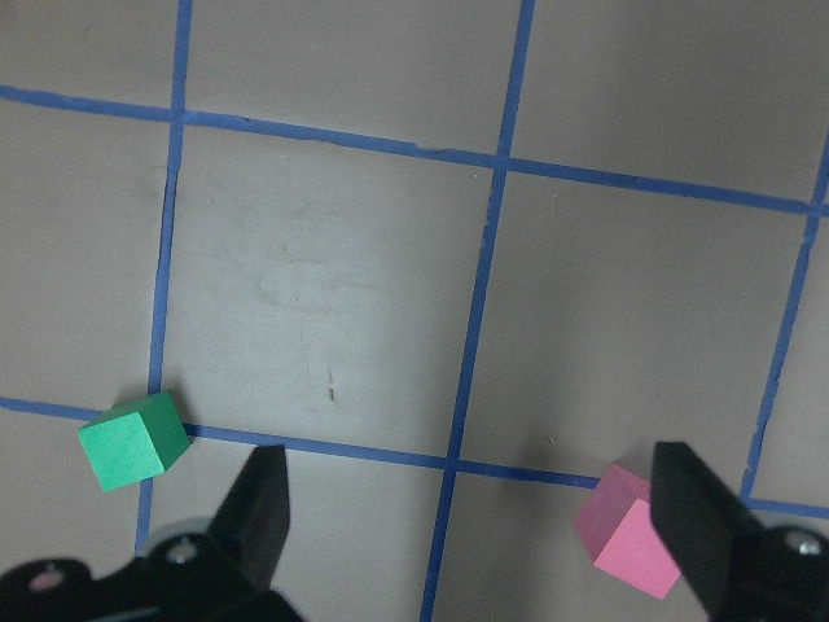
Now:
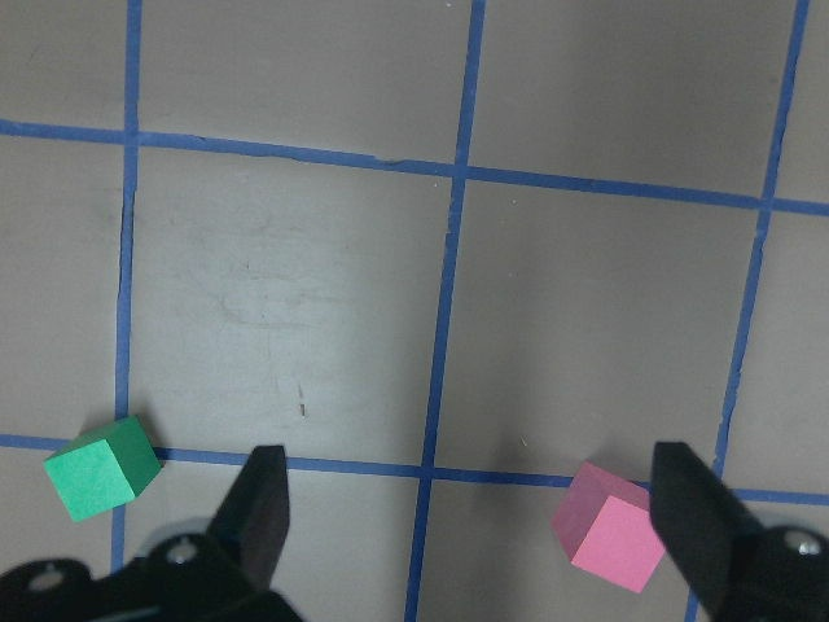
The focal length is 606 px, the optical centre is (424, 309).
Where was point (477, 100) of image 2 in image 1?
[522, 91]
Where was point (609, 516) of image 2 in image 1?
[635, 519]
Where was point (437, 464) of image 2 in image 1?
[462, 457]
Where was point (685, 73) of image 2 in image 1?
[738, 72]
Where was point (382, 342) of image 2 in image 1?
[414, 331]
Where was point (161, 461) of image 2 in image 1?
[190, 438]
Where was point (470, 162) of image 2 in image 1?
[513, 154]
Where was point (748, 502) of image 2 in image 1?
[778, 514]
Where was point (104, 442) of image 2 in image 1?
[136, 415]
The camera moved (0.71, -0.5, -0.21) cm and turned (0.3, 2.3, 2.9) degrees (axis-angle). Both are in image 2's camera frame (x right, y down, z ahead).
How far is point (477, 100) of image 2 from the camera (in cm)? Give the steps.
Same point in image 1: (522, 91)
Lens distortion: small
With the camera's turn undone = (522, 91) rotated by (-0.3, -2.3, -2.9) degrees = (486, 92)
Disparity in x = 486 - 477 = 9 px, too small to triangulate
Depth ≈ 44.3 cm
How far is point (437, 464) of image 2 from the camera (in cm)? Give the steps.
Same point in image 1: (462, 457)
Lens distortion: small
With the camera's turn undone = (462, 457) rotated by (-0.3, -2.3, -2.9) degrees = (445, 459)
Disparity in x = 445 - 437 = 8 px, too small to triangulate
Depth ≈ 48.4 cm
